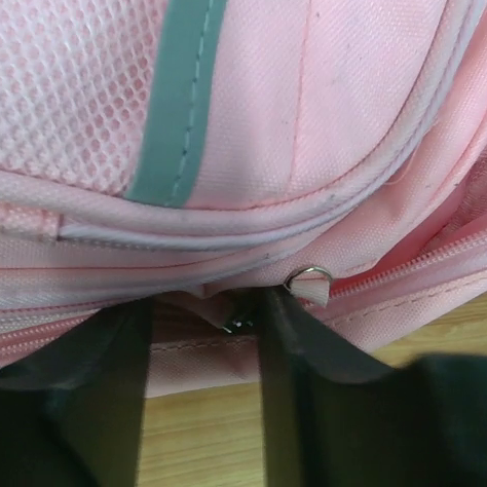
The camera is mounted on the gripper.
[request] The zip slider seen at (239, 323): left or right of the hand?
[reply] right
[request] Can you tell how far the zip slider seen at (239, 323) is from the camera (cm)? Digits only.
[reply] 14.0
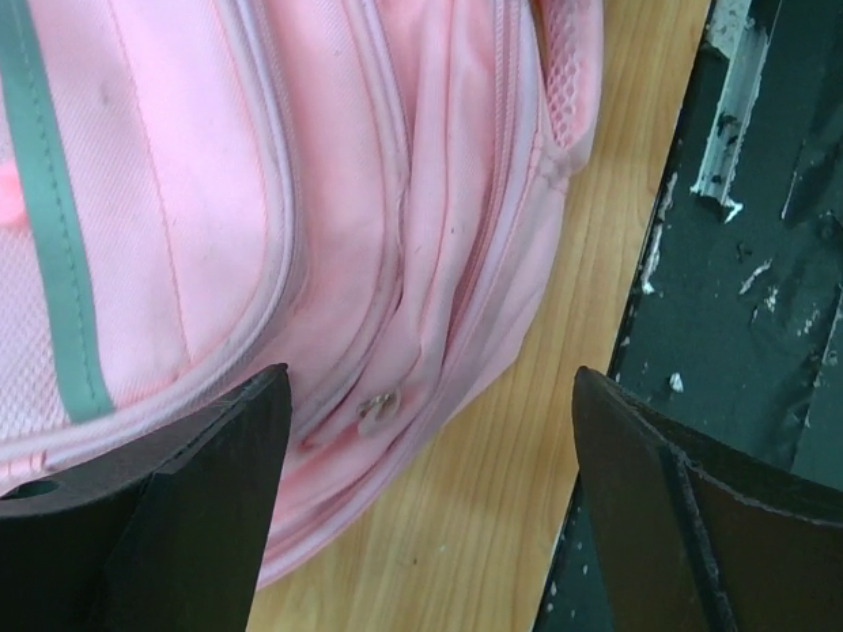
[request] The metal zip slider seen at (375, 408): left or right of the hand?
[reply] left
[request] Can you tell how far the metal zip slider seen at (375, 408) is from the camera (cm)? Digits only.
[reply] 16.5
